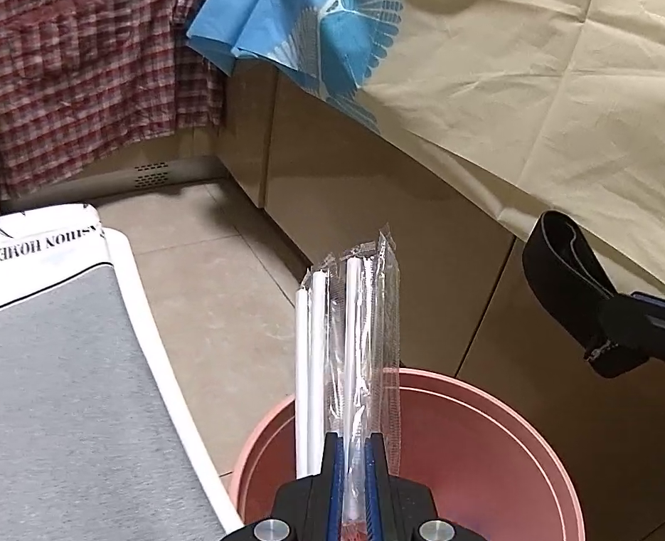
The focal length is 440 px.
z offset the surface at (111, 40) from the surface at (498, 441) - 54.4 cm
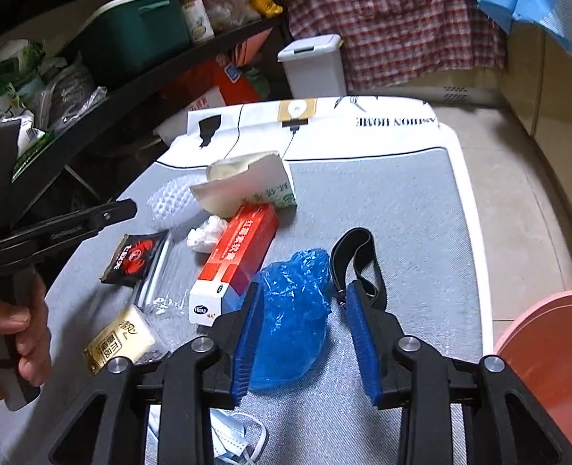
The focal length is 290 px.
z offset the surface at (234, 91) from the surface at (227, 216) - 48.3 cm
